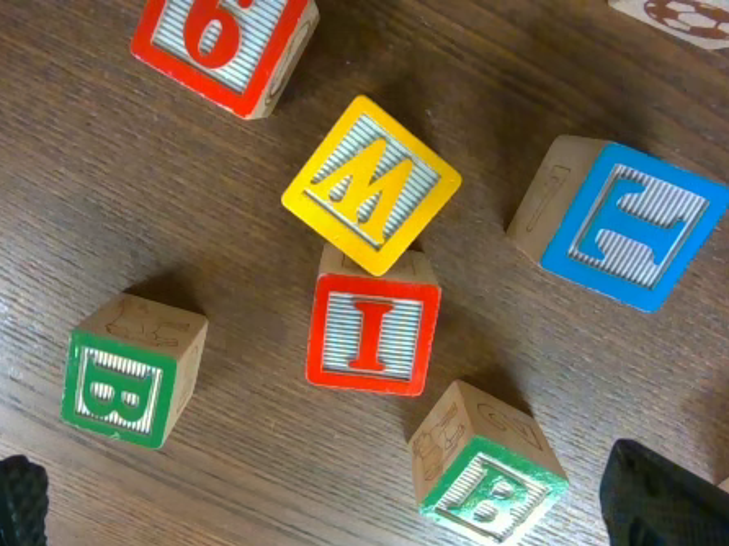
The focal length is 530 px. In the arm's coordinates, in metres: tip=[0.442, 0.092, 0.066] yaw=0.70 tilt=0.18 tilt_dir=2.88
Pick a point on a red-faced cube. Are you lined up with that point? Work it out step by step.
Red-faced cube: at (375, 319)
Going straight down, the gripper lands at: (321, 377)
Offset right in the image ~ 0.013 m
Offset up in the image ~ 0.017 m
Image right, in the arm's axes = (cos(yaw), sin(yaw)) = (cos(0.70), sin(0.70)) = (0.765, 0.644)
Image up, in the arm's axes = (-sin(yaw), cos(yaw)) = (-0.644, 0.765)
Move = offset right * image right + offset up * image up = 0.013 * (0.765, 0.644) + 0.017 * (-0.644, 0.765) = (-0.001, 0.021) m
Target = tip + move = (0.442, 0.092) + (-0.001, 0.021) = (0.441, 0.113) m
Length of the move = sqrt((-0.001)**2 + 0.021**2) = 0.021 m
Lined up (within 0.02 m)? 0.021 >= 0.02, so no
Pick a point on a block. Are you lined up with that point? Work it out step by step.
Block: at (618, 218)
Going straight down, the gripper lands at: (321, 377)
Offset right in the image ~ 0.065 m
Offset up in the image ~ 0.043 m
Image right, in the arm's axes = (cos(yaw), sin(yaw)) = (cos(0.70), sin(0.70)) = (0.765, 0.644)
Image up, in the arm's axes = (-sin(yaw), cos(yaw)) = (-0.644, 0.765)
Move = offset right * image right + offset up * image up = 0.065 * (0.765, 0.644) + 0.043 * (-0.644, 0.765) = (0.022, 0.075) m
Target = tip + move = (0.442, 0.092) + (0.022, 0.075) = (0.464, 0.167) m
Length of the move = sqrt(0.022**2 + 0.075**2) = 0.078 m
Lined up (within 0.02 m)? 0.078 >= 0.02, so no
